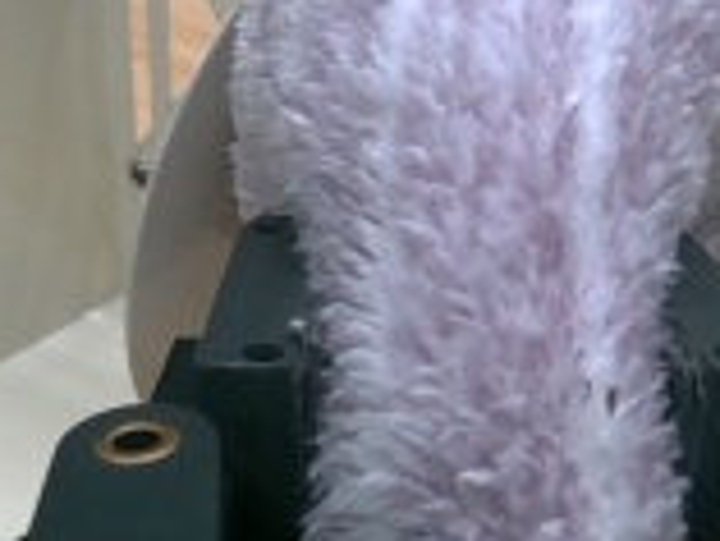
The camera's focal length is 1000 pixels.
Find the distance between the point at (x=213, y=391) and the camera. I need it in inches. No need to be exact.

3 inches.

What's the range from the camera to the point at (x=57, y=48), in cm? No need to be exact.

25 centimetres.

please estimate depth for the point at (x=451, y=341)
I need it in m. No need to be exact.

0.08 metres.

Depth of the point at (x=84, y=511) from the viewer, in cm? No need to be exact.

6 centimetres.

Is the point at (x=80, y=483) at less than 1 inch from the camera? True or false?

False.

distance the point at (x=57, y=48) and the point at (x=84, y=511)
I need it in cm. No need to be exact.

21 centimetres.

